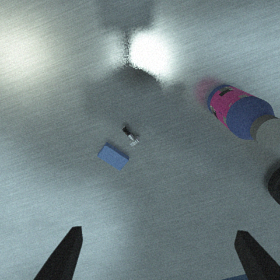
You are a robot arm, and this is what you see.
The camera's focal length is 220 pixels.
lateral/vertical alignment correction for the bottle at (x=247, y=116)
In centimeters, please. 10.2 cm to the right, 1.8 cm up
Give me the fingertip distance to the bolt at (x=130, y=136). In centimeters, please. 24.3 cm
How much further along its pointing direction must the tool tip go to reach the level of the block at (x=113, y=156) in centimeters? 23.8 cm
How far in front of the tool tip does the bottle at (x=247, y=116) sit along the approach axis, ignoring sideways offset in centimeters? 14.5 cm
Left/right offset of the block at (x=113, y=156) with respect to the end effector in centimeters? 5.5 cm to the left
